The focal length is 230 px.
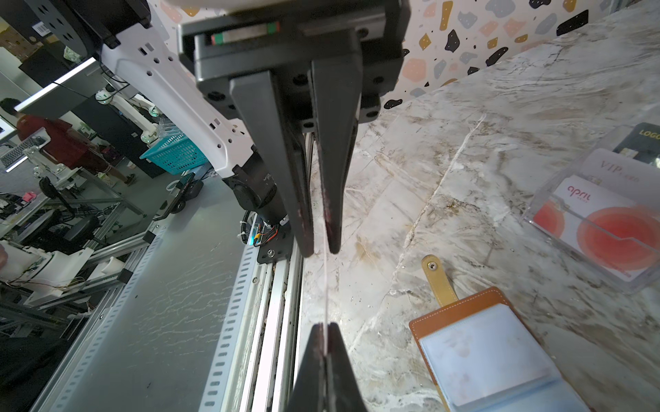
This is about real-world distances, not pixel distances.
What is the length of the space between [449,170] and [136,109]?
1303 mm

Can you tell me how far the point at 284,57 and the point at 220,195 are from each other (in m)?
0.644

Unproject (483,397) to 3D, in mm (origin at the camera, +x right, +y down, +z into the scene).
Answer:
(139, 160, 203)

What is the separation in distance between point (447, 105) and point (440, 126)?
69 millimetres

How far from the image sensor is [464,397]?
0.681ft

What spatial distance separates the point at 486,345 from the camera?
22.4 centimetres

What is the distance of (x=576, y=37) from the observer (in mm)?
449

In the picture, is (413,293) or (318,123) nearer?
(318,123)

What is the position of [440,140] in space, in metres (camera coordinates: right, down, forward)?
(0.217, -0.110, 0.432)

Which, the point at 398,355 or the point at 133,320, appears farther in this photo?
the point at 133,320

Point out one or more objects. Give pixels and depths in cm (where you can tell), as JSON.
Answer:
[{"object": "worktop", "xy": [464, 142], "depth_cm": 40.4}, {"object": "clear case", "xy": [589, 256]}]

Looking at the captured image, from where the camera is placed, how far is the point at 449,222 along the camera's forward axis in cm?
32.7

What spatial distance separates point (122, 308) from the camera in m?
0.532

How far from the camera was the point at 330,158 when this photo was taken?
0.100 metres

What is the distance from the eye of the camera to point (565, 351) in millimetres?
206

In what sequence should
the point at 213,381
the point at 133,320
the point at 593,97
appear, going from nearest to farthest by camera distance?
the point at 213,381 < the point at 593,97 < the point at 133,320

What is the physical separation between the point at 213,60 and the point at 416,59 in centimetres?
61.1

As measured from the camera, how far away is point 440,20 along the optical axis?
0.516 meters
